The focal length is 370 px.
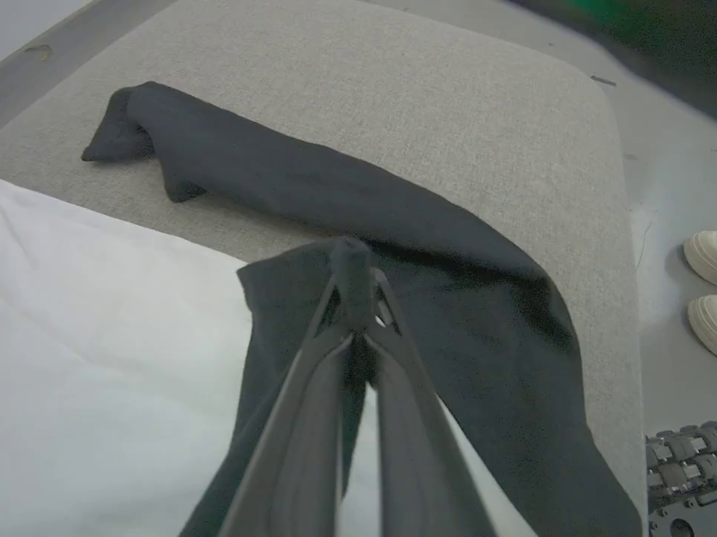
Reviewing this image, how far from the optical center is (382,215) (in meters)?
0.234

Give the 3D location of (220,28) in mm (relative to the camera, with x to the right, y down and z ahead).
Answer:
(-138, -241, 350)

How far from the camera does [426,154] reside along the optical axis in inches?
11.33

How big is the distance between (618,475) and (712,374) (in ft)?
2.406

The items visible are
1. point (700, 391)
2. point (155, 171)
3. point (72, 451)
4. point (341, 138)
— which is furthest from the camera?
point (700, 391)

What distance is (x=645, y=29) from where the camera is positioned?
1.300 meters

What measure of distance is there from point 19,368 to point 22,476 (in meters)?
0.048

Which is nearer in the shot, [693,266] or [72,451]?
[72,451]

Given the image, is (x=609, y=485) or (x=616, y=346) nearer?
(x=609, y=485)

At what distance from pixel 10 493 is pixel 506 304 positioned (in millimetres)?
252

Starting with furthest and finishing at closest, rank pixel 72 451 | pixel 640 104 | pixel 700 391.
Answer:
pixel 640 104 → pixel 700 391 → pixel 72 451

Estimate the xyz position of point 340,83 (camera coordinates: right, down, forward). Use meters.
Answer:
(-0.017, -0.164, 0.319)

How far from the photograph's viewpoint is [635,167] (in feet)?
3.298

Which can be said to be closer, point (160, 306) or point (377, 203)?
point (160, 306)

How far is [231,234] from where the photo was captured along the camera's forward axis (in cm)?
21.6

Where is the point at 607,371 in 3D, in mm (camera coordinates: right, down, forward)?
(149, 62, 225)

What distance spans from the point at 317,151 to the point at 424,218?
0.092 meters

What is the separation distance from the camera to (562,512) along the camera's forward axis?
175mm

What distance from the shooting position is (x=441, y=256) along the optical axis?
227 millimetres

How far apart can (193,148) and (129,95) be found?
0.284 ft

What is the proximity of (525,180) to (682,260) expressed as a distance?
82.1 centimetres

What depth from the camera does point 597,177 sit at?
310 mm

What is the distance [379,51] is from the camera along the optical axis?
0.363m
